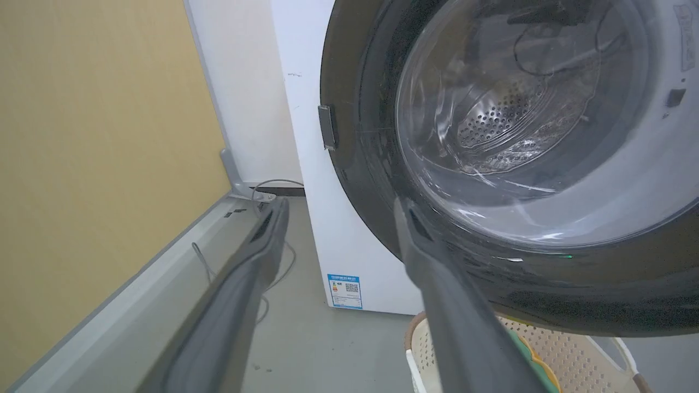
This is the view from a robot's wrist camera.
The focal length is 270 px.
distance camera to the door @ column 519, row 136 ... 39.3 centimeters
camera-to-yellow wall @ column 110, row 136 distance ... 64.7 centimeters
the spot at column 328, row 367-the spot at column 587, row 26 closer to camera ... the spot at column 587, row 26
